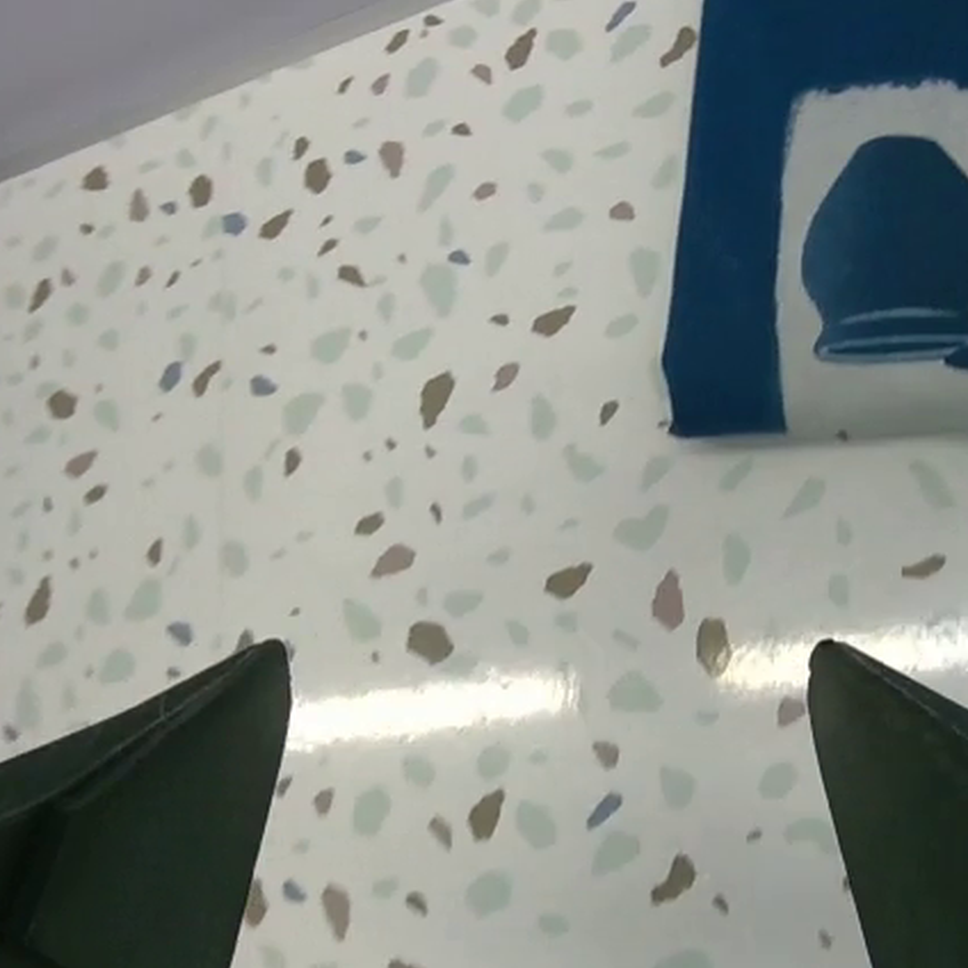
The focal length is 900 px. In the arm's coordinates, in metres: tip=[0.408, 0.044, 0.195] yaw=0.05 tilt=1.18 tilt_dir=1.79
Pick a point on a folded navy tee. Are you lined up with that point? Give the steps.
Folded navy tee: at (729, 247)
Where the gripper would land if lowered vertically: (745, 738)
Gap right in the image ~ 0.012 m
Gap up in the image ~ 0.160 m
Image right, in the arm's axes = (cos(yaw), sin(yaw)) = (cos(0.05), sin(0.05)) = (0.999, 0.050)
Image up, in the arm's axes = (-sin(yaw), cos(yaw)) = (-0.050, 0.999)
Move = gap right * image right + gap up * image up = 0.012 * (0.999, 0.050) + 0.160 * (-0.050, 0.999) = (0.004, 0.160) m
Target = tip + move = (0.408, 0.044) + (0.004, 0.160) = (0.412, 0.204) m
Distance to move = sqrt(0.004**2 + 0.160**2) = 0.160 m
Lined up (within 0.02 m)? 0.160 >= 0.02, so no
